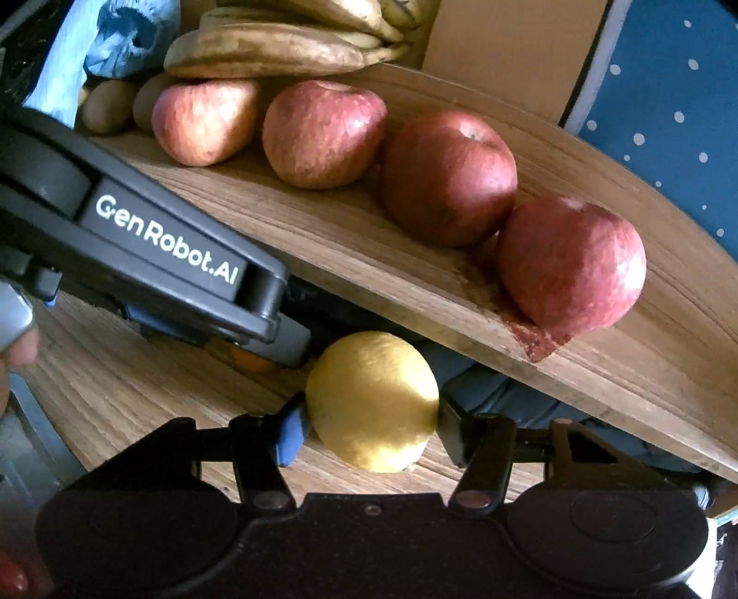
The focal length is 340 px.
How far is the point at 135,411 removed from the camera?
0.14 metres

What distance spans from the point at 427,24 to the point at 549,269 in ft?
0.52

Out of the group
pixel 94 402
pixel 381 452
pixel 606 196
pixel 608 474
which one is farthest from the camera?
pixel 606 196

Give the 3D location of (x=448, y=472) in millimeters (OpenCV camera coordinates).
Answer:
(38, 79, 159)

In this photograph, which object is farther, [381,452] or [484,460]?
[381,452]

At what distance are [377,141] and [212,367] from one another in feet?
0.47

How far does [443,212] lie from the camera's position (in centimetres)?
13.9

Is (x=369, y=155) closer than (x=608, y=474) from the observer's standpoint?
No

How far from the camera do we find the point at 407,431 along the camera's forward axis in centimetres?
11.5

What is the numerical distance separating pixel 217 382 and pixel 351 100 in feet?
0.51

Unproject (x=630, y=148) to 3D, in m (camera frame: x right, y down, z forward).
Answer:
(0.149, -0.097, 0.139)

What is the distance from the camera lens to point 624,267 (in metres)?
0.10

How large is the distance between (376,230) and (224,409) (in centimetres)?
11.6

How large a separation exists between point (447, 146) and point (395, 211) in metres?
0.04

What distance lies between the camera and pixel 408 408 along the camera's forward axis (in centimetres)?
11.6

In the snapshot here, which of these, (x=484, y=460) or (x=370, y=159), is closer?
(x=484, y=460)

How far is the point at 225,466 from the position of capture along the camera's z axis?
136 millimetres

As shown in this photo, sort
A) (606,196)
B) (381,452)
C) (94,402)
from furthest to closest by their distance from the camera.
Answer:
(606,196) > (94,402) > (381,452)

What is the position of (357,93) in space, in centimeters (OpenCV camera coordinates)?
(-0.8, -10.8, 14.1)

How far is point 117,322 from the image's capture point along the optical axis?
0.557 ft

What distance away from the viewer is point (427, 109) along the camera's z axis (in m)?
0.17

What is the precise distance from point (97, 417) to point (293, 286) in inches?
5.10

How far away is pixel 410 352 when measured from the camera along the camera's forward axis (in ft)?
0.45
